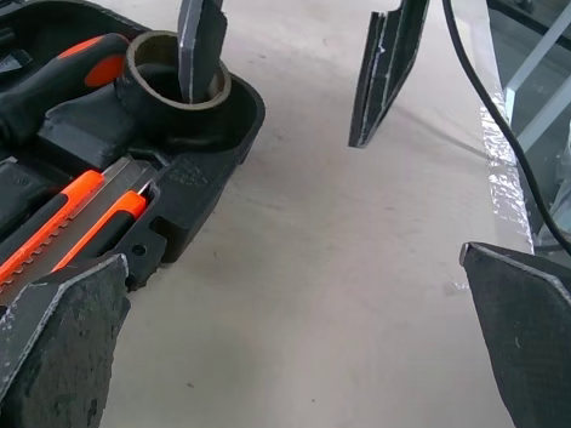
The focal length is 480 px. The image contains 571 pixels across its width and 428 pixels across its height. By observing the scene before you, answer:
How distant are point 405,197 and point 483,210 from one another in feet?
0.163

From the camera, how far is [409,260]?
0.747 feet

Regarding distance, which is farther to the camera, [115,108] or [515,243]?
[515,243]

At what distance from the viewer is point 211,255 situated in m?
0.192

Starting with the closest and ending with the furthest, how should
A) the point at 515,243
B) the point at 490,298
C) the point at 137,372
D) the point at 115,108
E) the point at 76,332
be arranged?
the point at 76,332, the point at 490,298, the point at 137,372, the point at 115,108, the point at 515,243

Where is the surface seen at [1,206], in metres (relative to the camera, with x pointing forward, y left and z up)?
(0.152, 0.094, 0.003)

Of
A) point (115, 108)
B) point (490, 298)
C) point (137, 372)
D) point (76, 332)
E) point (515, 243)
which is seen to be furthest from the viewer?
point (515, 243)

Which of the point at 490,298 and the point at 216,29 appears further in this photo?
the point at 216,29

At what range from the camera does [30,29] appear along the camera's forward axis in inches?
8.92

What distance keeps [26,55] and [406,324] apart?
0.211 metres

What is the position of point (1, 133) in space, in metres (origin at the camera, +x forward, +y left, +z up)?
(0.184, 0.113, 0.032)

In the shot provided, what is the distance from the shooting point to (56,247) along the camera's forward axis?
15.5 cm

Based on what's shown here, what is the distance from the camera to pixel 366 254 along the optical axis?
0.221m

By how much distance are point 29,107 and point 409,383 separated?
0.602 ft

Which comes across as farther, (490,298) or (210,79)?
(210,79)

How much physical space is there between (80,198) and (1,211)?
28 mm

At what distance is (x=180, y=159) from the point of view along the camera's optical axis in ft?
0.616

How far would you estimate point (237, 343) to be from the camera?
16.8 cm

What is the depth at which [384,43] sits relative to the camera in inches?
7.04

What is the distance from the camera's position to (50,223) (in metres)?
0.159

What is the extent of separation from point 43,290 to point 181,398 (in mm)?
90

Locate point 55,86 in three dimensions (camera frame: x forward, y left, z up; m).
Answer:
(0.195, 0.096, 0.053)

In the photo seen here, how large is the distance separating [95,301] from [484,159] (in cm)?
28.7
